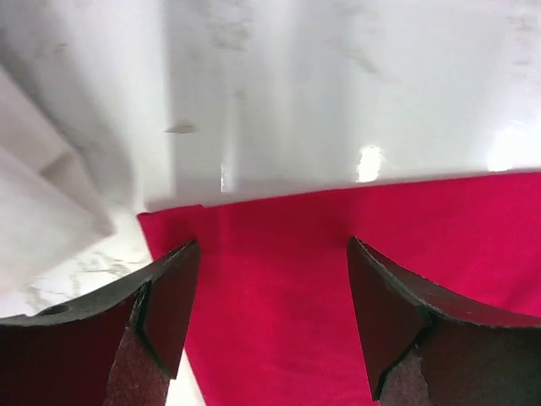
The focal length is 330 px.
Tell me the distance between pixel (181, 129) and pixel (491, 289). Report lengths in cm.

About 16.9 cm, straight-line.

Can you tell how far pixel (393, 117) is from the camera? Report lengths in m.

0.134 m from the camera.

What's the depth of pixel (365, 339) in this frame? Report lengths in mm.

Approximately 119 mm.

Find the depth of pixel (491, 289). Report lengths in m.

Roughly 0.167 m.

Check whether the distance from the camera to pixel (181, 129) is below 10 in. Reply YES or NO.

YES

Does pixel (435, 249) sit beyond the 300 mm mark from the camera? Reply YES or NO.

NO

